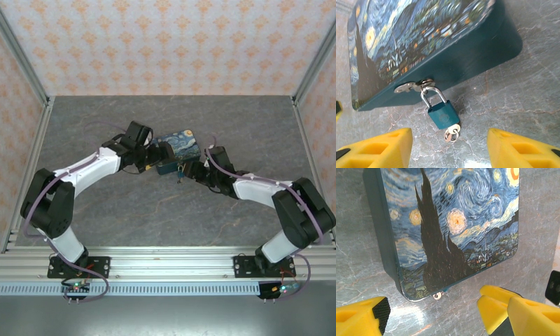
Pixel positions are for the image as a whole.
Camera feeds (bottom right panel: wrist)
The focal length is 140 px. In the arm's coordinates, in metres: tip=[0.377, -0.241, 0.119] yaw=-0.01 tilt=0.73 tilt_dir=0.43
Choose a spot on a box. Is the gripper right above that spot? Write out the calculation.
Box: pixel (455, 220)
Going straight down, the gripper lands at: (426, 288)
Error right in the picture ≈ 0.031 m
Error up in the picture ≈ 0.057 m
Picture right, in the arm's axes = (cos(yaw), sin(yaw)) = (cos(-0.01), sin(-0.01)) = (1.000, -0.010)
Picture up, in the arm's axes = (-sin(yaw), cos(yaw)) = (0.010, 1.000)
Move = error right · picture right + error up · picture up = 0.031 · (1.000, -0.010) + 0.057 · (0.010, 1.000) = (0.032, 0.057) m
New position = tip + move = (0.377, -0.241) + (0.032, 0.057) = (0.409, -0.184) m
Length of the move = √(0.032² + 0.057²) = 0.065 m
Lined up (within 0.02 m)? 0.065 ≥ 0.02, so no
